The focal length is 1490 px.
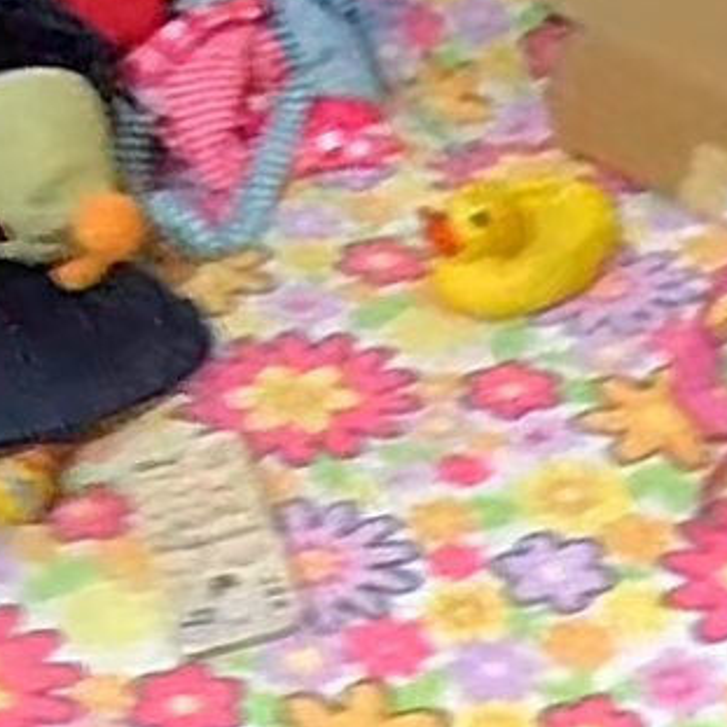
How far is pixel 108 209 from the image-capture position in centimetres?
106.0

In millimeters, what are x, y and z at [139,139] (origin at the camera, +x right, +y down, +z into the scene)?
(-161, -159, 1084)

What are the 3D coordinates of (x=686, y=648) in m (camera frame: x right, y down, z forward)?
(0.176, 0.156, 0.808)

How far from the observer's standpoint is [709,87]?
3.848 feet

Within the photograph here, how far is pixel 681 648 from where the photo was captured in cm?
80.9

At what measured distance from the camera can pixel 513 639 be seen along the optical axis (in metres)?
0.821

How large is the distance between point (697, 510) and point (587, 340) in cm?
16.2

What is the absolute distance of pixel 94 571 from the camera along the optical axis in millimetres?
863

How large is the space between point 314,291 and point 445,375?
125 mm

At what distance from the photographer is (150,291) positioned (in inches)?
40.50

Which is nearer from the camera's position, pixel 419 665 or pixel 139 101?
pixel 419 665

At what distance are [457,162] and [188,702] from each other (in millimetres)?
487

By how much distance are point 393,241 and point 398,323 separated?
87 mm

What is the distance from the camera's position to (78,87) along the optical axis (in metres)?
1.089

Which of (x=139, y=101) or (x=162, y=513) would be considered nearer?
(x=162, y=513)

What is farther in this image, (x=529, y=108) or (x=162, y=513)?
(x=529, y=108)

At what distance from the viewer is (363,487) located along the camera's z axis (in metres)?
0.900

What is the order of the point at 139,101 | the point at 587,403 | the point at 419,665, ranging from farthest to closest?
the point at 139,101
the point at 587,403
the point at 419,665

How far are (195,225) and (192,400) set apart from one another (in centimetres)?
16.6

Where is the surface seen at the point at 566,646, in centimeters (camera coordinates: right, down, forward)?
(11.3, 15.7, 81.8)

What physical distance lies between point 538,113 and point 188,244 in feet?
0.972

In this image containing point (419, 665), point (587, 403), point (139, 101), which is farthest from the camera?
point (139, 101)

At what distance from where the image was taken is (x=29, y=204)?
104.4cm
